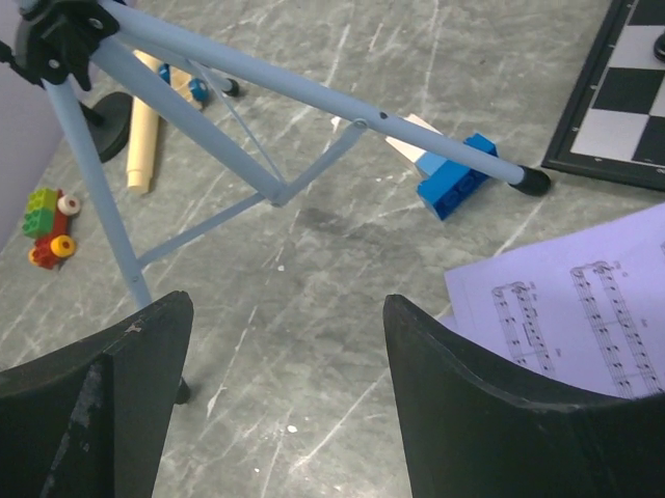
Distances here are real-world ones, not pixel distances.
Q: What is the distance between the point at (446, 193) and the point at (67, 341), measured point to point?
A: It's about 472 mm.
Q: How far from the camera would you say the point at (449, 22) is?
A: Maybe 440 mm.
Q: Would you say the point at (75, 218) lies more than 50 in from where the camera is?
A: Nope
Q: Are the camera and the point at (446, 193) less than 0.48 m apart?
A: Yep
